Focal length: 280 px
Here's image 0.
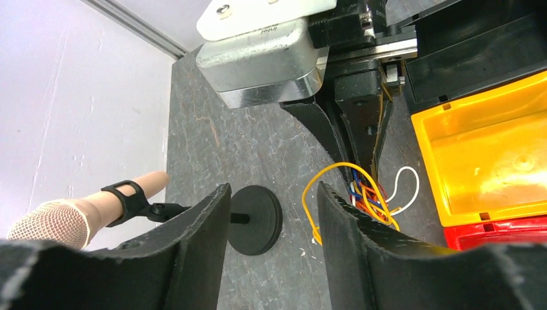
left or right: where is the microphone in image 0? left
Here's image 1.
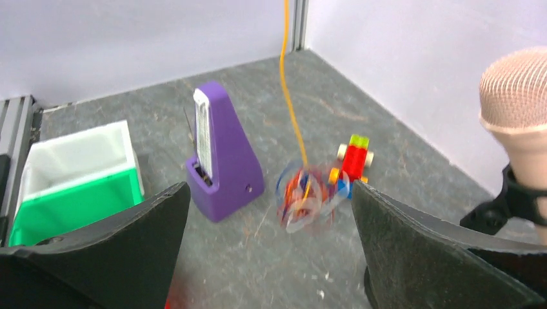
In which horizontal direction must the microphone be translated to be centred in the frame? left
